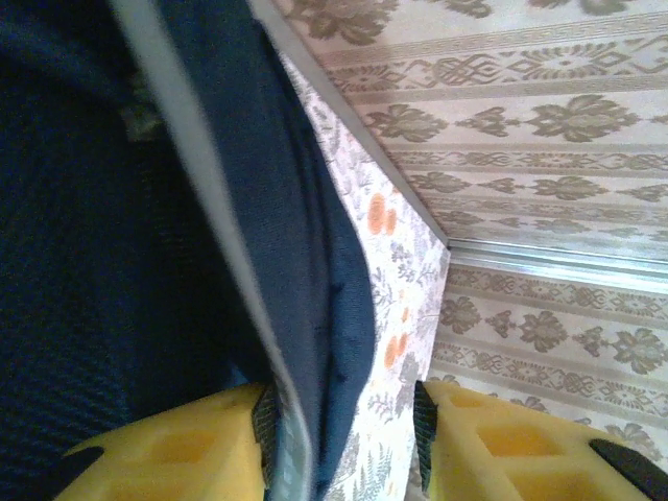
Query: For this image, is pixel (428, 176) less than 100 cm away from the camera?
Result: Yes
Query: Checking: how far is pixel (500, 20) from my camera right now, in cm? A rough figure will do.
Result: Roughly 23 cm from the viewpoint.
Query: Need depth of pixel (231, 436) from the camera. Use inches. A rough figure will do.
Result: That's 3 in.
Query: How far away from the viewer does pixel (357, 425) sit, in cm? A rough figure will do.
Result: The camera is 42 cm from pixel (357, 425).
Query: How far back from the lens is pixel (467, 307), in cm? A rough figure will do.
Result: The camera is 73 cm from pixel (467, 307).
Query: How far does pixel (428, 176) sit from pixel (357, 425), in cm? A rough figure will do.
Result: About 29 cm.
